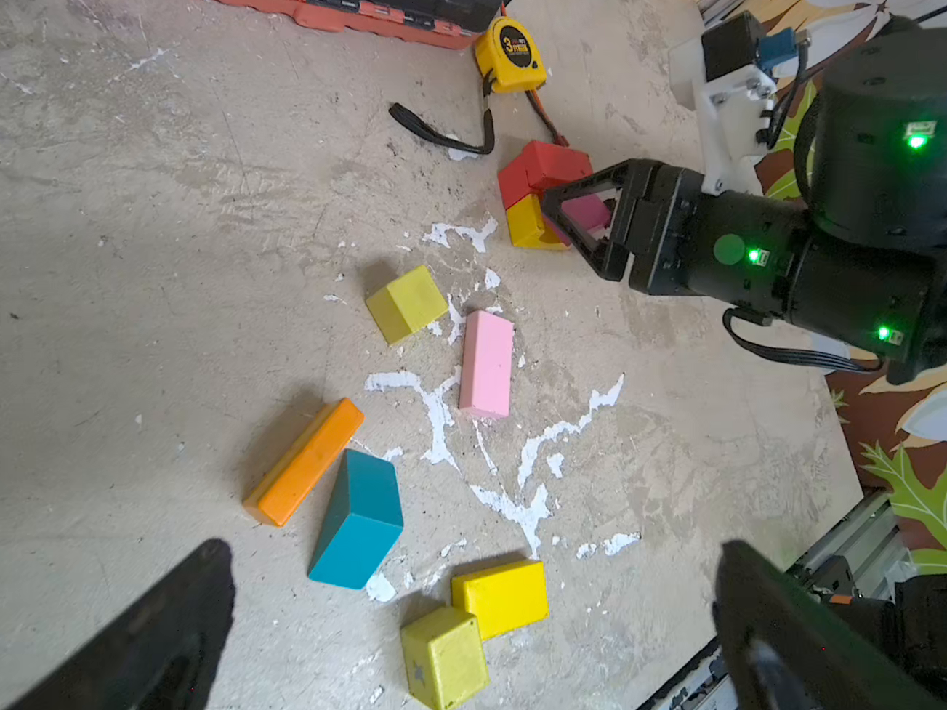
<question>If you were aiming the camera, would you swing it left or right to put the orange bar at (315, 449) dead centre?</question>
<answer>left</answer>
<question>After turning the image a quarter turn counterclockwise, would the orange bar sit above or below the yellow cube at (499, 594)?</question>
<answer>below</answer>
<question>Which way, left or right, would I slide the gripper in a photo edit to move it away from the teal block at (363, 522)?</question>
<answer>right</answer>
